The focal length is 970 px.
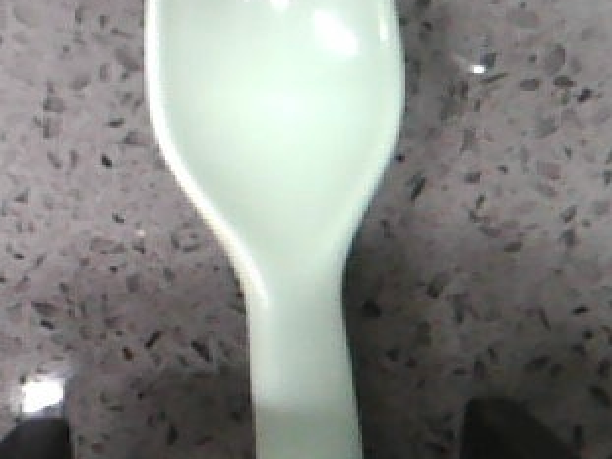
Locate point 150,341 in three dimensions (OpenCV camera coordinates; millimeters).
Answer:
(-22, 16, 138)

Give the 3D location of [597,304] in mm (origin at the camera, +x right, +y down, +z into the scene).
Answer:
(41, 11, 140)

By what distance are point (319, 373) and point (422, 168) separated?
0.033 metres

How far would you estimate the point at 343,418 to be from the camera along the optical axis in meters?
0.131

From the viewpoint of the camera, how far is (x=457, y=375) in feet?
0.459

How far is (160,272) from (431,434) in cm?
4.5

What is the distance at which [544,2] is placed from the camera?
0.139 m

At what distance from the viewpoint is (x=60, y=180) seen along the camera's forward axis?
0.452 ft

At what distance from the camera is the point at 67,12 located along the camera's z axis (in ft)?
0.450

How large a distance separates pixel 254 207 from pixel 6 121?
39 millimetres

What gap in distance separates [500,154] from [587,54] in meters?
0.018

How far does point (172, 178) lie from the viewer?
0.451ft

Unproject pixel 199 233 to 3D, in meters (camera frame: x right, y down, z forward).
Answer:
(-0.015, 0.001, 0.137)

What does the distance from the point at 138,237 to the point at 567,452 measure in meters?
0.065

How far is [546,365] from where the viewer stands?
140mm

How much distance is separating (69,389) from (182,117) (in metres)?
0.043

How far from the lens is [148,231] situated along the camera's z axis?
13.8 cm

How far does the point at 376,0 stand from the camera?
12.7 cm
